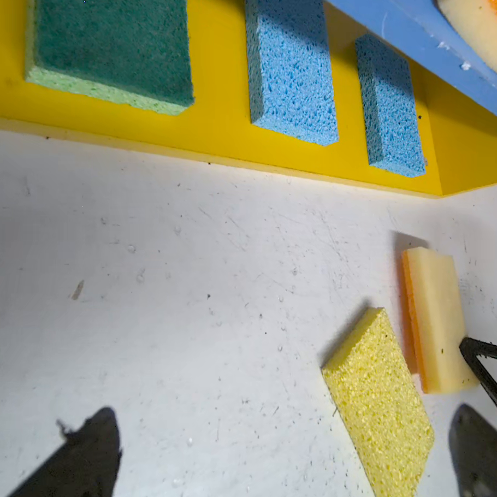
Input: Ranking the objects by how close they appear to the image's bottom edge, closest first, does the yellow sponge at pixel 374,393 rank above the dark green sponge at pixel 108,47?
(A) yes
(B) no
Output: (A) yes
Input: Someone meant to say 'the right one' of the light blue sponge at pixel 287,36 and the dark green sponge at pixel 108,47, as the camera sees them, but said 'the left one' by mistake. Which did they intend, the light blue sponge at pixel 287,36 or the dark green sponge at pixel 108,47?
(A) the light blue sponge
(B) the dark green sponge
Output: (A) the light blue sponge
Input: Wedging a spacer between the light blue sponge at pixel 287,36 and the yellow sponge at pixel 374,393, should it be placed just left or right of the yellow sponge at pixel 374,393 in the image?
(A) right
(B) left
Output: (B) left
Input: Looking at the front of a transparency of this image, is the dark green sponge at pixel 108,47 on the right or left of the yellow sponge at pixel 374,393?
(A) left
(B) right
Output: (A) left
